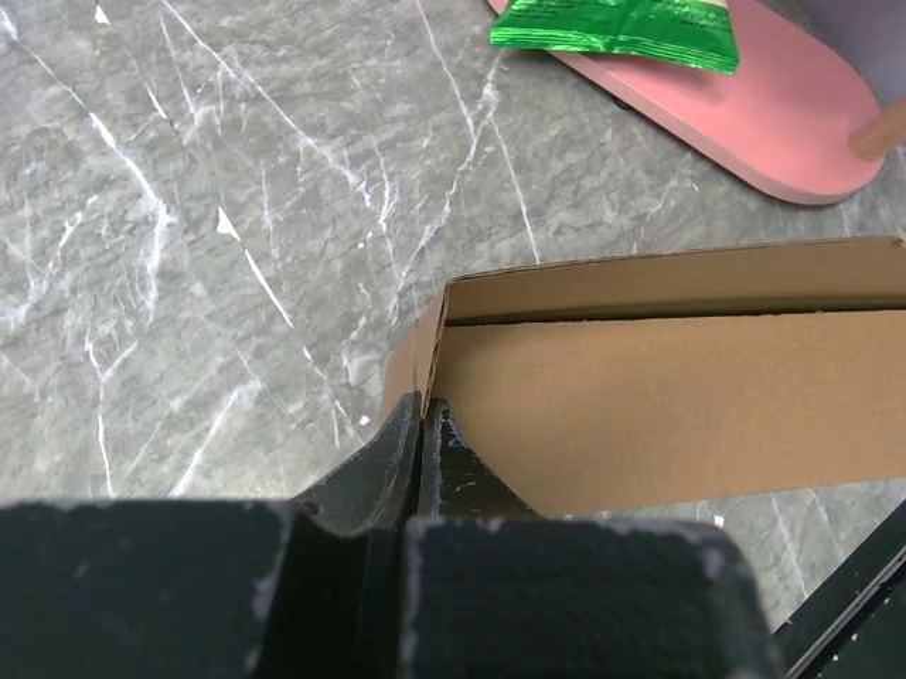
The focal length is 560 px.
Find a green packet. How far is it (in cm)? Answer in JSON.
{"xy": [681, 31], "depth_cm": 39.9}
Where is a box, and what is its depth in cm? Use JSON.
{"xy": [709, 374], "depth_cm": 19.1}
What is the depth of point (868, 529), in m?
0.386
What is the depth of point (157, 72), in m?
0.397
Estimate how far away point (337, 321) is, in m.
0.363
